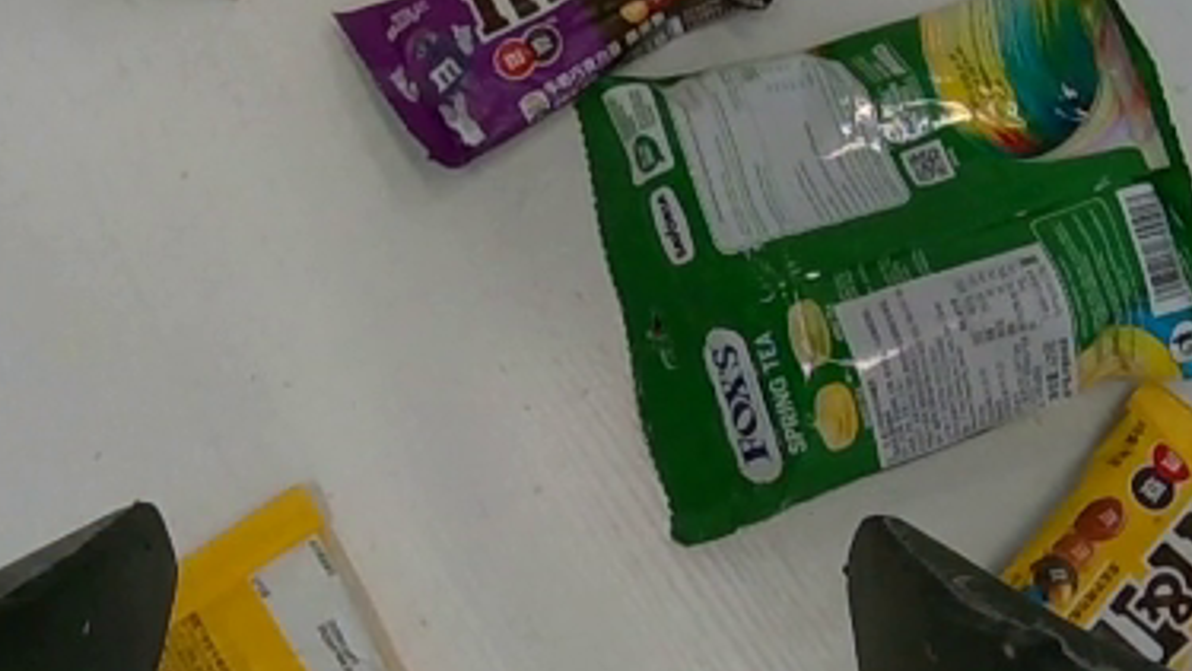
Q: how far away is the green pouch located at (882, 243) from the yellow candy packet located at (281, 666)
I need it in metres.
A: 0.199 m.
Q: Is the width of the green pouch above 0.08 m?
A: Yes.
